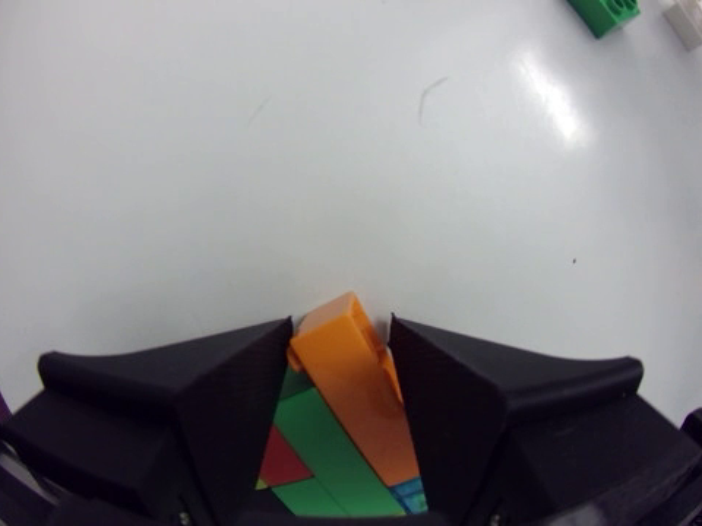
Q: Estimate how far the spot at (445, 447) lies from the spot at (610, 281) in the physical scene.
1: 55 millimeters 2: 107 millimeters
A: 2
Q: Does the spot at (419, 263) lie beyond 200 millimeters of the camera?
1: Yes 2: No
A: 2
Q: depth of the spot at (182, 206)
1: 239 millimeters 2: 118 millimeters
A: 2
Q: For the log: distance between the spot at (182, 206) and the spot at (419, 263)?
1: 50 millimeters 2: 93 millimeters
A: 2
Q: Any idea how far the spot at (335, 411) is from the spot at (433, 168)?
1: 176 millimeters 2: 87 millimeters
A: 2
